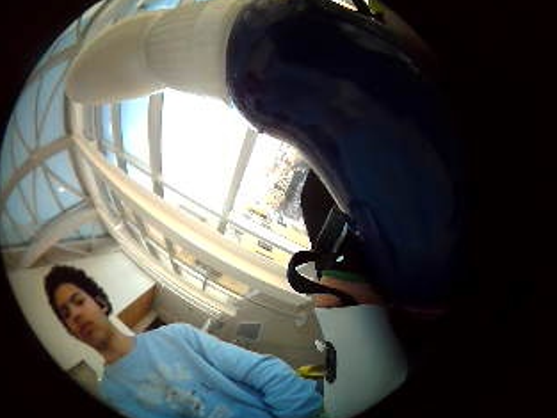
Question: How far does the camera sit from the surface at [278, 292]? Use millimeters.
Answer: 1211 mm

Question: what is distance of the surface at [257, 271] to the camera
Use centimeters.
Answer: 124.1 cm

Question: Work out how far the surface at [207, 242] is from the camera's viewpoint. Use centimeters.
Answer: 120.4 cm

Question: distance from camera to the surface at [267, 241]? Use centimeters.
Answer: 153.4 cm

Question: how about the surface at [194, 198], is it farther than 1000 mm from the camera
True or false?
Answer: true

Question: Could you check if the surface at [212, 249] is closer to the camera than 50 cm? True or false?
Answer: false

